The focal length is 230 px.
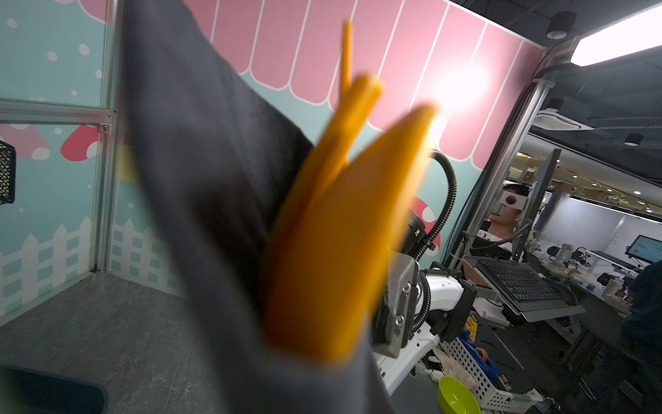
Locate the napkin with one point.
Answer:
(213,179)

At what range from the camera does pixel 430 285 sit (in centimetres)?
40.9

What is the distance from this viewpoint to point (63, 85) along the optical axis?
0.51 metres

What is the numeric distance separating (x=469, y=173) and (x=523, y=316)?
35.3cm

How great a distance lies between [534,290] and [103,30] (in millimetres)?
1280

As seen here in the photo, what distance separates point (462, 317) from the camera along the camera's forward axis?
0.44 m

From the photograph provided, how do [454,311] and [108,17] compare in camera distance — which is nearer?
[454,311]

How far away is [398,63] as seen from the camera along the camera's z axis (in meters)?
0.58

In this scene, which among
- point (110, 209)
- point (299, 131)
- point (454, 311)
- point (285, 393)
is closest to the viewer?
point (285, 393)

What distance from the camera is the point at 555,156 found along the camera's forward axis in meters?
0.47

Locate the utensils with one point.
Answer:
[340, 233]

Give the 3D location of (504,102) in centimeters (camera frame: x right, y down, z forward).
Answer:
(46.3, -26.0, 60.4)

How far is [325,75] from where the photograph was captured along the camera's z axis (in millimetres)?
587

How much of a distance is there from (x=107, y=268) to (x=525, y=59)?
1.32 meters

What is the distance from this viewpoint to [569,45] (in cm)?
49.7

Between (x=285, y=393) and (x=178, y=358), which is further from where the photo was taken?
(x=178, y=358)

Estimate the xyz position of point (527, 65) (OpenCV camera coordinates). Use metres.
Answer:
(0.507, -0.341, 0.580)

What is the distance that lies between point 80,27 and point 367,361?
809mm

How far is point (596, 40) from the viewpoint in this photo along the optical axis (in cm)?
43.2
